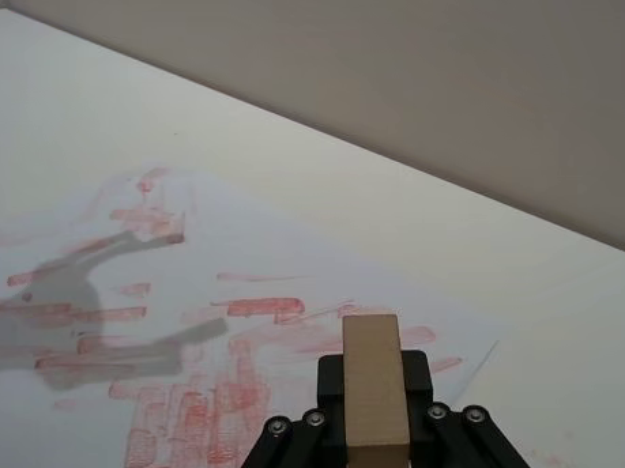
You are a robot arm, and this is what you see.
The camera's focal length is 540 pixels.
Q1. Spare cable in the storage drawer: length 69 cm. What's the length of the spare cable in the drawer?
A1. 69 cm

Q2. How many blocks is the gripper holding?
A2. The gripper is holding one block.

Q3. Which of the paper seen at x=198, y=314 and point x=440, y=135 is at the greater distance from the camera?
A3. Between the paper seen at x=198, y=314 and point x=440, y=135, the object deeper in the scene is point x=440, y=135.

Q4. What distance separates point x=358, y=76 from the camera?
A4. Point x=358, y=76 appears at a camera distance of 42.3 cm.

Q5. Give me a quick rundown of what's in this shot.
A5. A black gripper holds a tan block over a white surface with a sheet of paper covered in red smudges, with a shadow falling on the left.

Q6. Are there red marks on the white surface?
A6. Yes, there are red marks on it.

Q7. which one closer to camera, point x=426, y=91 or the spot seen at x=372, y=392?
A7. When point x=426, y=91 and the spot seen at x=372, y=392 are compared by distance to the camera, the closer is the spot seen at x=372, y=392.

